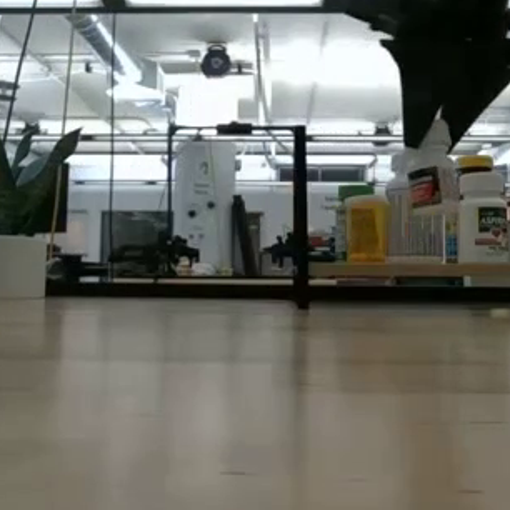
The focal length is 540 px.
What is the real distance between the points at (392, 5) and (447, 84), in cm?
7.6
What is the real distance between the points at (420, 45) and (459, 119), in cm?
8.0
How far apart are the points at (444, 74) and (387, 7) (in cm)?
6.6
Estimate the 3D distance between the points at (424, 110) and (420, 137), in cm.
2.0
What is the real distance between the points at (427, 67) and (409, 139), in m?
0.052
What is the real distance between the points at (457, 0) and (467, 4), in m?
0.008
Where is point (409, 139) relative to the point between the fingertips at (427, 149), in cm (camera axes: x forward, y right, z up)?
-1.3, -1.7, 0.6
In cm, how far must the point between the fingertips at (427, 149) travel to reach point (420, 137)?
2.4
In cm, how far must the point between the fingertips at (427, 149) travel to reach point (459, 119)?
3.3
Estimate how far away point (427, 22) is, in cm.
33.2
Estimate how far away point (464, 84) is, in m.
0.415
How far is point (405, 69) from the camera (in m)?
0.389
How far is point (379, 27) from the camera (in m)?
0.445
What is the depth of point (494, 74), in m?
0.397
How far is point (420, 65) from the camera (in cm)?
38.5
